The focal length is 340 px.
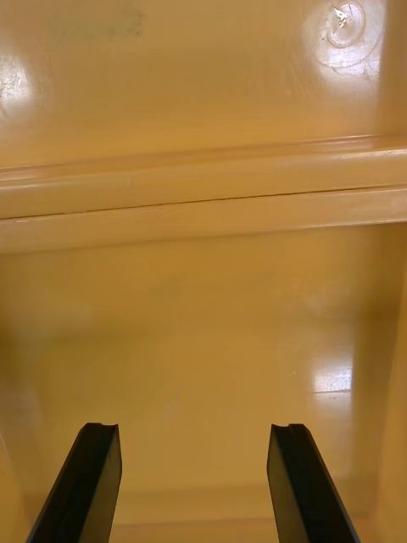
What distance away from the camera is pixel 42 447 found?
266 millimetres

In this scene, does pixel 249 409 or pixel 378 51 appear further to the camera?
pixel 249 409

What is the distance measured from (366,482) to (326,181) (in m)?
0.27

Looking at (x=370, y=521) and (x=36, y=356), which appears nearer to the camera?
(x=36, y=356)

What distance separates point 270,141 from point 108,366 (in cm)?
18.4

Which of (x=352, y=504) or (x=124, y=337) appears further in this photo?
(x=352, y=504)

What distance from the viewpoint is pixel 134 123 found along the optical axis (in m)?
0.19

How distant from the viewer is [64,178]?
5.37 inches

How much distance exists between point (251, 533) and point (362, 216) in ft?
0.96

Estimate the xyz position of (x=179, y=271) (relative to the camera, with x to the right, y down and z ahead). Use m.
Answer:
(-0.011, 0.000, 0.216)

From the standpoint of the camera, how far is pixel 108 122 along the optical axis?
187 mm

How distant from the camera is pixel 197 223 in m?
0.14

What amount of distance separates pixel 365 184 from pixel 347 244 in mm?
80

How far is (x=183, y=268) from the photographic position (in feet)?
0.71

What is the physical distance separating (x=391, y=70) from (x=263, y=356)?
0.617 feet

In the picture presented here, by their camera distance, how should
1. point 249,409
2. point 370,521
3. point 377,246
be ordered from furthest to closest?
point 370,521 > point 249,409 > point 377,246

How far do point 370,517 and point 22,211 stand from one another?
35.4 centimetres

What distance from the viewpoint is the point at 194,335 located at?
0.761 feet

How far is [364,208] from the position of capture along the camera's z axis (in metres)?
0.14

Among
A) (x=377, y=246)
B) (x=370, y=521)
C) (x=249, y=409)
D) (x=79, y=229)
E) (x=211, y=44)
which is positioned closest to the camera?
(x=79, y=229)

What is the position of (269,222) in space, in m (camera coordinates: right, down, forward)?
(0.031, -0.020, 0.141)

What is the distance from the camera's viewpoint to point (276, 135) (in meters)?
0.19

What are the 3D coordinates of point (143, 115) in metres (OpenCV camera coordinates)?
(-0.029, -0.086, 0.185)
